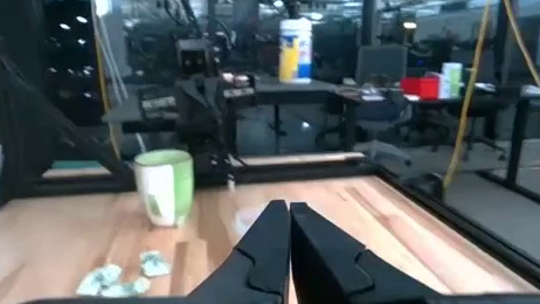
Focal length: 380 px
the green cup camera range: 0.55 m
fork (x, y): no fork in this image
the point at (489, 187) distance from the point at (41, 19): 3.94 m
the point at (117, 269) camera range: 0.46 m
